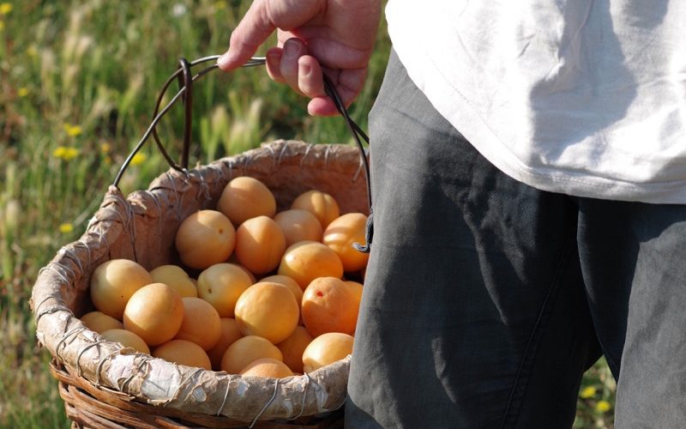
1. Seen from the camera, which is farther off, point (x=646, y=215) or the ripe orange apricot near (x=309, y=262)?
Looks like the ripe orange apricot near (x=309, y=262).
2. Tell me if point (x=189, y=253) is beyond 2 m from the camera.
no
